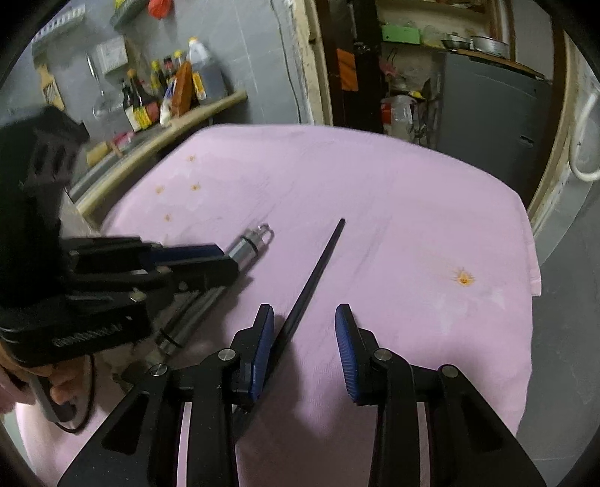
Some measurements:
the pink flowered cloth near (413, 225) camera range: 16 centimeters.
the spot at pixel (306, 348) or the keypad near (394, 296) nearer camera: Not found.
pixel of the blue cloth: Blue cloth not found.
